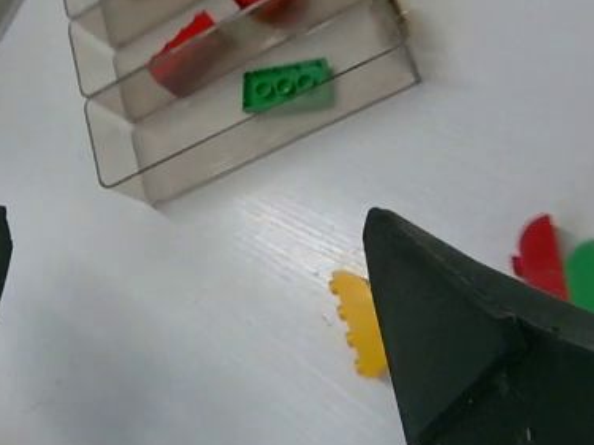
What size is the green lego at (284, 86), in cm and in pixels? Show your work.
Physical span ≈ 6.6 cm
Opposite edges: (243, 90), (331, 82)
Span in the image = sqrt((331 - 243)^2 + (90 - 82)^2) = 88 px
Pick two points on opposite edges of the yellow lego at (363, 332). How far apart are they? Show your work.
Physical span ≈ 6.0 cm
Opposite edges: (345, 272), (377, 376)
Span in the image = sqrt((377 - 345)^2 + (376 - 272)^2) = 109 px
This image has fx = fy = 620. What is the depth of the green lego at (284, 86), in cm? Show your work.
Depth = focal length * physical span / span in the image = 620 * 6.6 / 88 = 46.5 cm
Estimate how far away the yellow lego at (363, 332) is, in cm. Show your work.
Depth = focal length * physical span / span in the image = 620 * 6.0 / 109 = 34.1 cm
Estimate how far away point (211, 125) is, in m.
0.481
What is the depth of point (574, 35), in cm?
38.0
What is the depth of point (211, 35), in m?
0.442
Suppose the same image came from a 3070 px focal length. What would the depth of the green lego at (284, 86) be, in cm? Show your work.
Depth = focal length * physical span / span in the image = 3070 * 6.6 / 88 = 230.2 cm
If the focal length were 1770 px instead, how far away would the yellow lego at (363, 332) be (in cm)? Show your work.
Depth = focal length * physical span / span in the image = 1770 * 6.0 / 109 = 97.4 cm
